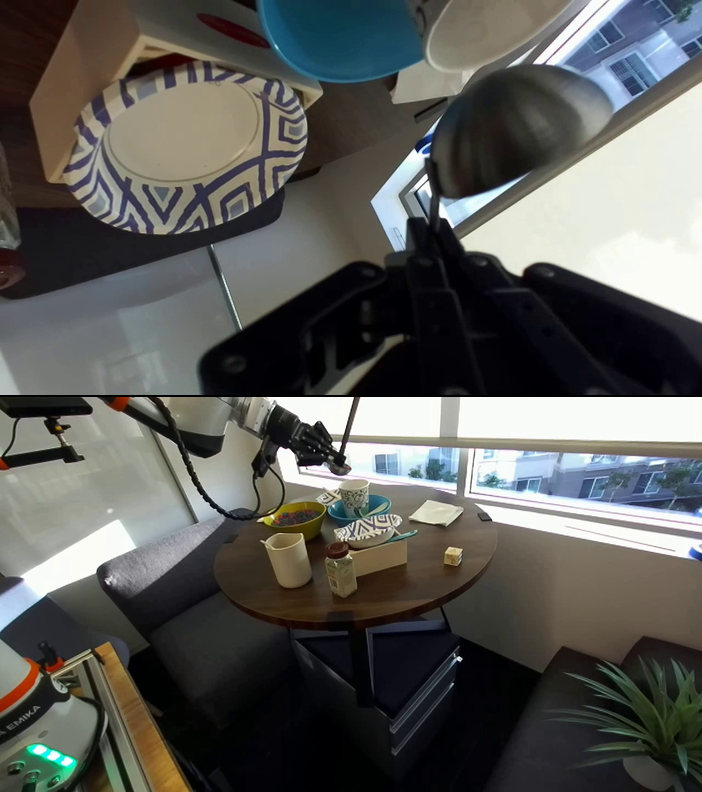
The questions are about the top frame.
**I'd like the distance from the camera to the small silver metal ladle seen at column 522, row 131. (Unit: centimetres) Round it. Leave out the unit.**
13

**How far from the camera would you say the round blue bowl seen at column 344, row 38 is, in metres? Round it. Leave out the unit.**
0.28

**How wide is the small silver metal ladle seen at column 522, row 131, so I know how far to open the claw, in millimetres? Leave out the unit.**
35

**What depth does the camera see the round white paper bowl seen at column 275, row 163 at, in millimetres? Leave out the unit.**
302

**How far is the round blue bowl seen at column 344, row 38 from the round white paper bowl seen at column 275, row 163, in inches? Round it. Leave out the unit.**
4

